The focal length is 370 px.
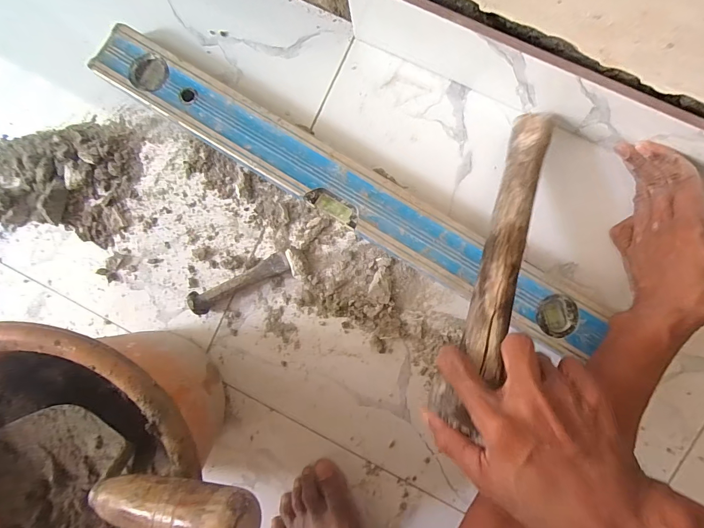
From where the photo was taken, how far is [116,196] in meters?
0.416

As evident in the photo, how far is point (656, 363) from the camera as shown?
28.7 centimetres

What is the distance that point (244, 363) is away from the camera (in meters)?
0.417

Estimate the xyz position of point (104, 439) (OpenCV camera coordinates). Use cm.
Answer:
(-19.9, 14.1, 29.5)

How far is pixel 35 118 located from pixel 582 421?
1519 millimetres

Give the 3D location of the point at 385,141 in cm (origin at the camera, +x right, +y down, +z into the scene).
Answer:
(3.5, -13.0, 38.7)

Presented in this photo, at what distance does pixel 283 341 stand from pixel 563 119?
1.197 ft

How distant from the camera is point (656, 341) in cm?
28.9

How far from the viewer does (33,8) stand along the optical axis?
1.185 m

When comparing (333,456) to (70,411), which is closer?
(70,411)

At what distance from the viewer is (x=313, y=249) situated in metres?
0.402

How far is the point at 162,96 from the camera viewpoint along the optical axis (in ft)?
1.225

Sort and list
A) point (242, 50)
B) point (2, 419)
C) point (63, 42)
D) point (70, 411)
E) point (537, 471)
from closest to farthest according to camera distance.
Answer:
point (537, 471) → point (70, 411) → point (2, 419) → point (242, 50) → point (63, 42)

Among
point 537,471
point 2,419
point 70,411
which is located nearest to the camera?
point 537,471

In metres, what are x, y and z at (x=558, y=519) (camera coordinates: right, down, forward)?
(0.113, 0.140, 0.201)

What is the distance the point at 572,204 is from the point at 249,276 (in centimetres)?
34.4

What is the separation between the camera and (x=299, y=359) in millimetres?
414

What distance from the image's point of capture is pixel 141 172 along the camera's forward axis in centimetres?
41.2

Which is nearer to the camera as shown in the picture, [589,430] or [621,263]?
[589,430]

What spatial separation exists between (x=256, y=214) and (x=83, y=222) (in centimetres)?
20.1

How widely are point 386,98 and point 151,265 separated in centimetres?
32.0

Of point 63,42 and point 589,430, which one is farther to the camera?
point 63,42

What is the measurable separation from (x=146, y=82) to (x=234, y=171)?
0.122 meters
